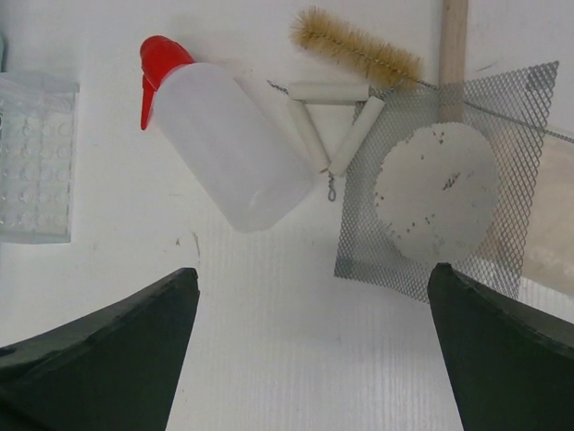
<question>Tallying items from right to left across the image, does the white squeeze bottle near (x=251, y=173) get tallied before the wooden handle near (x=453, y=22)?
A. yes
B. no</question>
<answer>B</answer>
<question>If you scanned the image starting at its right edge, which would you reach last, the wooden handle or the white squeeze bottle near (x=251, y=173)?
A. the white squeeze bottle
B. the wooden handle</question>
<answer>A</answer>
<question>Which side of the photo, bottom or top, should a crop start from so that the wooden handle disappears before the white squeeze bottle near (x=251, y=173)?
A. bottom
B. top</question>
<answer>B</answer>
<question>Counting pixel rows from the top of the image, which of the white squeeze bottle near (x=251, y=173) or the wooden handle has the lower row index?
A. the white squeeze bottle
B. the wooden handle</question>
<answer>B</answer>
